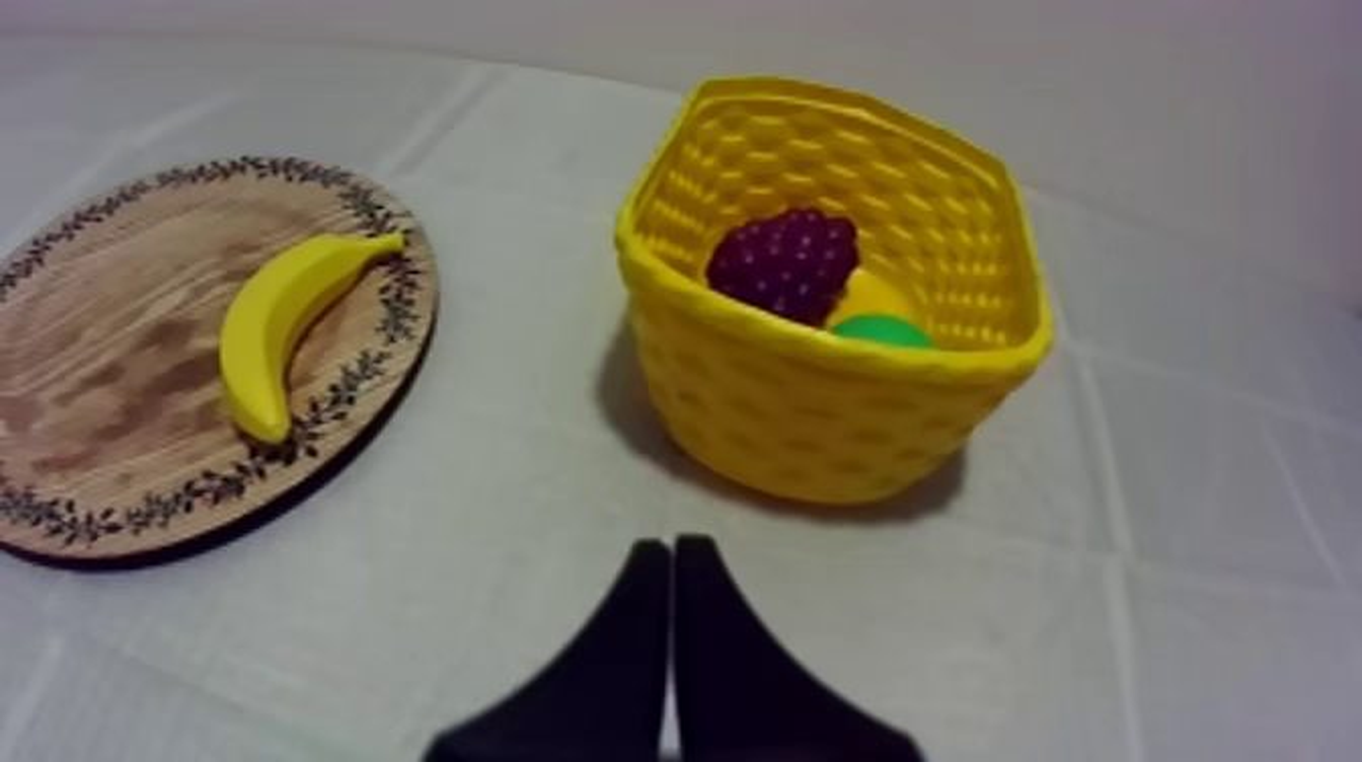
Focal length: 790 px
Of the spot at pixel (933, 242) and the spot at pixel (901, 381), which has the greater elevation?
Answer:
The spot at pixel (901, 381).
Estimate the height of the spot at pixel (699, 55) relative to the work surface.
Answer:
Approximately 3.0 cm.
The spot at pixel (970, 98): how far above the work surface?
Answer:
Approximately 5.3 cm.
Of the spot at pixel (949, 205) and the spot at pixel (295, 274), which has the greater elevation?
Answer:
The spot at pixel (949, 205).
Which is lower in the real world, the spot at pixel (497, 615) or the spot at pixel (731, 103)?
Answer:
The spot at pixel (497, 615).
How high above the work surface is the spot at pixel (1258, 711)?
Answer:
Approximately 0.0 cm.
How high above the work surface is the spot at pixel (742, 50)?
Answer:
Approximately 4.2 cm.
